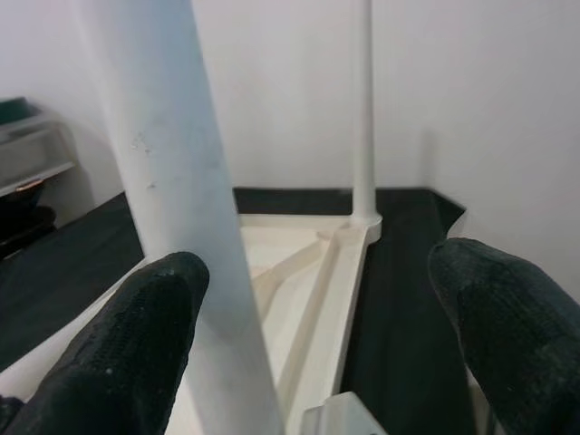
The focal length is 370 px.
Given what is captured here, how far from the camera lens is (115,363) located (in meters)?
0.060

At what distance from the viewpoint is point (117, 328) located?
0.211 feet

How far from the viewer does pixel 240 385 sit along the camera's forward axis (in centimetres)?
11.3

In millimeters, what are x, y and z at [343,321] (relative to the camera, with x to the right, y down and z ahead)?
(55, 120, 429)

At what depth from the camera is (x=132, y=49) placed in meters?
0.085

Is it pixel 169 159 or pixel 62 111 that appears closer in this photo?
pixel 169 159

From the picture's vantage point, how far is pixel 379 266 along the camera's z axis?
1.805ft

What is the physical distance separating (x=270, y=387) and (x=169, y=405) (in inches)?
2.41

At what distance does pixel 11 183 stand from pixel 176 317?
3.442 feet

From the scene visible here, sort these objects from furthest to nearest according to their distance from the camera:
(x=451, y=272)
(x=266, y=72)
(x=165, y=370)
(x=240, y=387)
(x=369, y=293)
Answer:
(x=266, y=72) → (x=369, y=293) → (x=240, y=387) → (x=451, y=272) → (x=165, y=370)

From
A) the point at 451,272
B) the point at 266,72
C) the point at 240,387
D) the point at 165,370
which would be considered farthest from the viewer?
the point at 266,72

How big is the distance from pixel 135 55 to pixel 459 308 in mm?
95

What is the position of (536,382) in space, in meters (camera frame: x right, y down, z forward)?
(0.040, 0.027, 0.061)

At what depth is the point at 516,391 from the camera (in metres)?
0.065

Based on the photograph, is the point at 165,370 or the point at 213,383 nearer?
the point at 165,370

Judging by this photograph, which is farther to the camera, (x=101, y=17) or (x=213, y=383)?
(x=213, y=383)

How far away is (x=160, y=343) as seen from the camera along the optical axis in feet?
0.228

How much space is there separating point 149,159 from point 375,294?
0.447 metres

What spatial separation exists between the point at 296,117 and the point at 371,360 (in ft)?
1.763

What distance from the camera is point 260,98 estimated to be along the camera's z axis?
78.6 centimetres

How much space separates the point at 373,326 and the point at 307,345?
8.9 centimetres

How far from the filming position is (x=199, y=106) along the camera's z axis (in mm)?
97

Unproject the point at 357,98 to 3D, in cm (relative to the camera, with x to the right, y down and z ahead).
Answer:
(8.5, -16.8, 51.7)
